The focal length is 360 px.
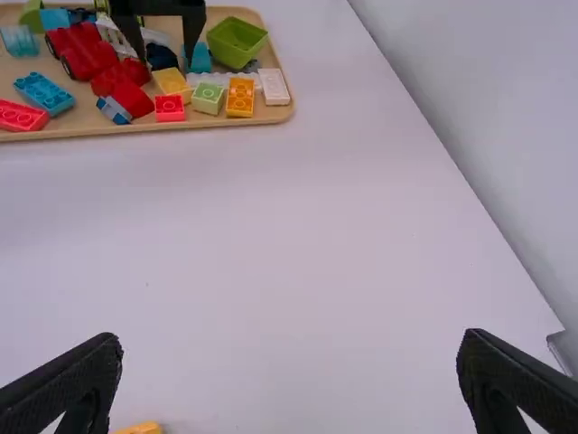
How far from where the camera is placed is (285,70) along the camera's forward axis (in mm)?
521

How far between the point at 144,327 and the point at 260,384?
10.7 cm

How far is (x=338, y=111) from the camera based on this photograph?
0.488 metres

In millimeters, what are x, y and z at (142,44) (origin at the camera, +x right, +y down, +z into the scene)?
(-163, -194, 386)

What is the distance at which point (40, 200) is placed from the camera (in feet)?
1.134

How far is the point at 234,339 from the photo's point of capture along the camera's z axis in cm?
30.1

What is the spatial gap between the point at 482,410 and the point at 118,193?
36.6 centimetres

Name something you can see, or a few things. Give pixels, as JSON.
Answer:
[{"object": "yellow car", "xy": [140, 428]}]

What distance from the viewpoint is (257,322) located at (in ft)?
1.026

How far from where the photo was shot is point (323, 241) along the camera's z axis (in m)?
0.369

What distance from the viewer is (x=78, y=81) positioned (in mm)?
437

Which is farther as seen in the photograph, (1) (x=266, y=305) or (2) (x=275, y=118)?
(2) (x=275, y=118)

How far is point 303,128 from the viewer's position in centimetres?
45.9

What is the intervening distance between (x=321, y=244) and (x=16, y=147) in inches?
13.40

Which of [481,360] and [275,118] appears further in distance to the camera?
[275,118]

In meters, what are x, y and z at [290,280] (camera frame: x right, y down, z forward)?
(0.000, 0.057, 0.339)

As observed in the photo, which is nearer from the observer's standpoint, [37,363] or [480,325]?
[37,363]

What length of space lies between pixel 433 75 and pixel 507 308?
0.344 meters
